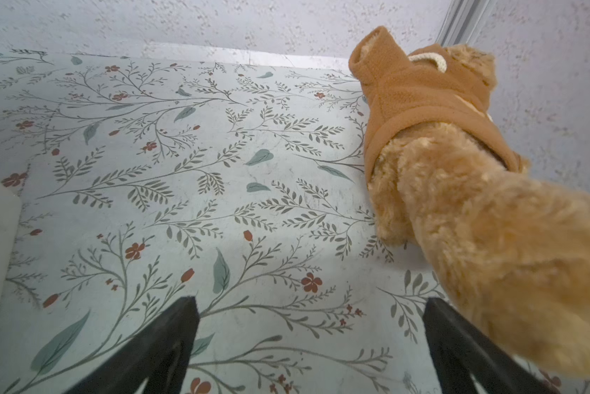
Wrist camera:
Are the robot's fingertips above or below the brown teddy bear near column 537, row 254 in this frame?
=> In the frame, the robot's fingertips are below the brown teddy bear near column 537, row 254.
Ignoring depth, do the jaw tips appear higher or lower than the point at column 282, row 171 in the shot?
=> The jaw tips are lower in the shot.
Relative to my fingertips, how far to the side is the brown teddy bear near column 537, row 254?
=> Roughly 7 centimeters right.
